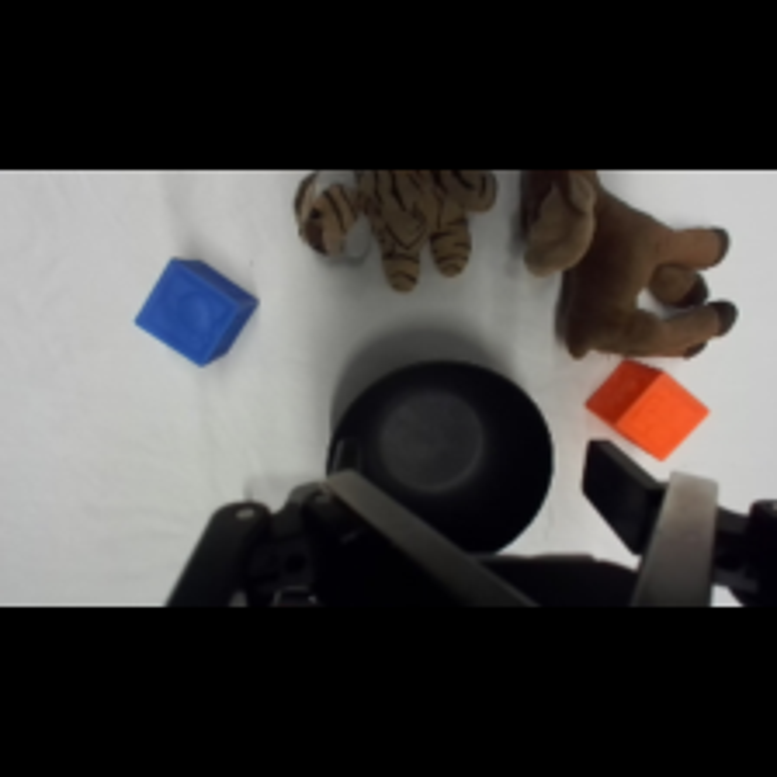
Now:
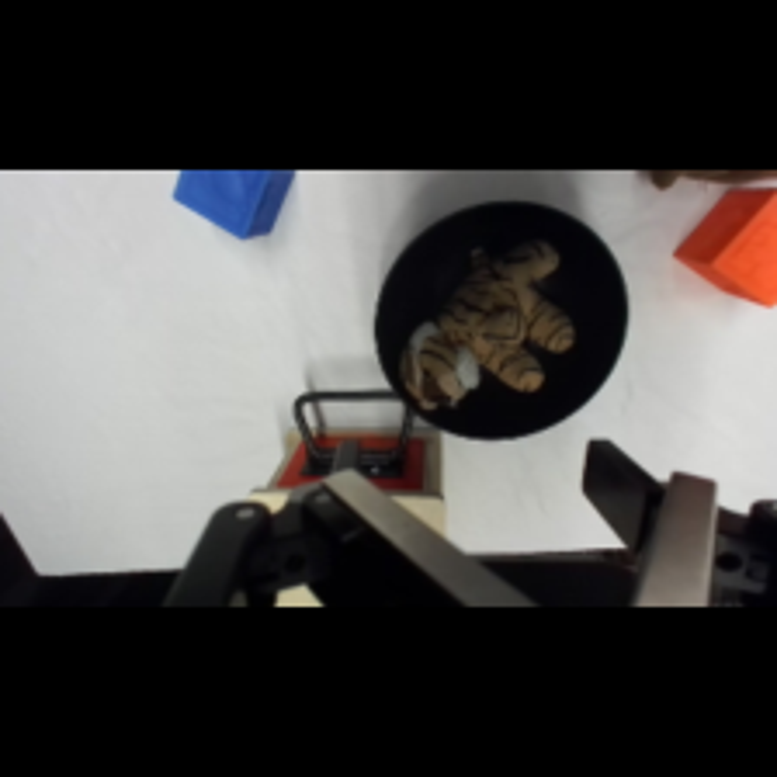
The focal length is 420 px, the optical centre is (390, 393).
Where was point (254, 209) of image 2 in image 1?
[217, 341]
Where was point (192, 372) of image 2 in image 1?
[118, 482]
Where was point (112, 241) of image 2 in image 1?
[52, 344]
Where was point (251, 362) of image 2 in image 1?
[187, 474]
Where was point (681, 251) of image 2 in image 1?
[591, 403]
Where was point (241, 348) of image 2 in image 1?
[178, 460]
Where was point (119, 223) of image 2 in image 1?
[64, 328]
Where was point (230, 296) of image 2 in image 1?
[175, 408]
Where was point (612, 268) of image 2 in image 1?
[538, 422]
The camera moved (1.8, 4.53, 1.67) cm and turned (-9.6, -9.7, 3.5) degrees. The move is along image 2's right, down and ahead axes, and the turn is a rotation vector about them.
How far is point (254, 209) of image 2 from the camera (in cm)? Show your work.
In image 1: (217, 341)
Lens distortion: small
Corrected for the turn = (217, 341) rotated by (9.6, 9.7, -3.5) degrees = (287, 281)
Disparity in y = 281 − 209 = 72 px
Pixels from centre = 281 − 393 = -112 px
Depth = (focal length × move down − pixels from centre × move ahead) ÷ disparity = (420 × 4.53 − (-112) × 1.67) ÷ 72 = (1902.6 − (-187.04)) ÷ 72 = 2089.64 ÷ 72 = 29.0 cm
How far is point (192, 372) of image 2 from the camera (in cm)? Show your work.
In image 1: (118, 482)
Lens distortion: small
Corrected for the turn = (118, 482) rotated by (9.6, 9.7, -3.5) degrees = (218, 418)
Disparity in y = 418 − 372 = 46 px
Pixels from centre = 418 − 393 = 25 px
Depth = (focal length × move down − pixels from centre × move ahead) ÷ disparity = (420 × 4.53 − 25 × 1.67) ÷ 46 = (1902.6 − 41.75) ÷ 46 = 1860.85 ÷ 46 = 40.5 cm
